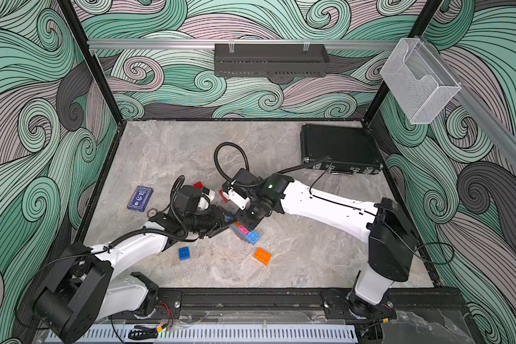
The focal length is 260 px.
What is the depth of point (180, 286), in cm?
78.8
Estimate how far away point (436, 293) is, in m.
0.78
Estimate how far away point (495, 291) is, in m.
0.68
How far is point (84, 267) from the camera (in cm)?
46.5
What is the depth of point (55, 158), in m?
0.84
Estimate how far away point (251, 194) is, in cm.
63.2
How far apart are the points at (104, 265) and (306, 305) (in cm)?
60.1
